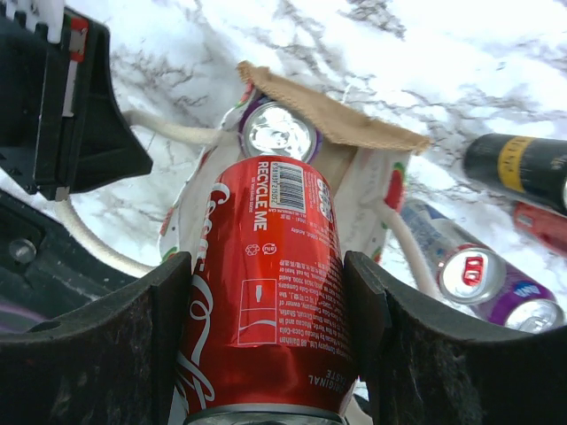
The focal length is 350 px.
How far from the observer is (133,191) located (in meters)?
0.389

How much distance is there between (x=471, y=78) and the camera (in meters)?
0.354

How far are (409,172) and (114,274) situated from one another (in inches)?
14.44

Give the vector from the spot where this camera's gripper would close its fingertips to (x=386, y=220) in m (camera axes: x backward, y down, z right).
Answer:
(-0.094, -0.014, 0.078)

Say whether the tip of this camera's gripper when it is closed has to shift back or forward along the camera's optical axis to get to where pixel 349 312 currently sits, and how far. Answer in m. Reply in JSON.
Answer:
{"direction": "back", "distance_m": 0.020}

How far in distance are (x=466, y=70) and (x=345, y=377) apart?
0.352 m

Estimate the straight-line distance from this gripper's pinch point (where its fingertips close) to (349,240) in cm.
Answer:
17.8

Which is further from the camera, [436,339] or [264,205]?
[264,205]

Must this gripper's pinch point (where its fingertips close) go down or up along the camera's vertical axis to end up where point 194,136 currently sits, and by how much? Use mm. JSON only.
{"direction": "up", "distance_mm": 68}

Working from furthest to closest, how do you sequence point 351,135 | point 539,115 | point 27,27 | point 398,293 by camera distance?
point 539,115 > point 351,135 > point 27,27 > point 398,293

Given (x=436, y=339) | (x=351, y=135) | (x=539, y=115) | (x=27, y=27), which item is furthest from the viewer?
(x=539, y=115)

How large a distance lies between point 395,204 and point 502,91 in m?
0.226

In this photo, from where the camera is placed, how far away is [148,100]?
358 millimetres

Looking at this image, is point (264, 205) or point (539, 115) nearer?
point (264, 205)

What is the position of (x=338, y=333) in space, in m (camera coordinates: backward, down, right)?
(-0.116, 0.040, 0.018)

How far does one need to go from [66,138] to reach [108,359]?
0.518 feet

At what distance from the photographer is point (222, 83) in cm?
35.4

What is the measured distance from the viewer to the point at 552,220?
337mm

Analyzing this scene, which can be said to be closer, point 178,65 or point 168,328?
point 168,328

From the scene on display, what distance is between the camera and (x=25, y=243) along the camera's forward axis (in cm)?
40.3

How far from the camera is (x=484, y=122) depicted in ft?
1.208

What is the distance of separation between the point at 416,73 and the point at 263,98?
19.1 centimetres

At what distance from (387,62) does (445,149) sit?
0.368ft

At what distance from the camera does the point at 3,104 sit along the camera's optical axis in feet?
0.523

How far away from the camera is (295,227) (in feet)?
0.440

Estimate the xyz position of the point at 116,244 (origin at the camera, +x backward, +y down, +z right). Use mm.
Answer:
(-409, 36, -199)

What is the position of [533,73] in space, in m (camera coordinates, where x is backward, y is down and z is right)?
(-0.353, -0.145, 0.255)
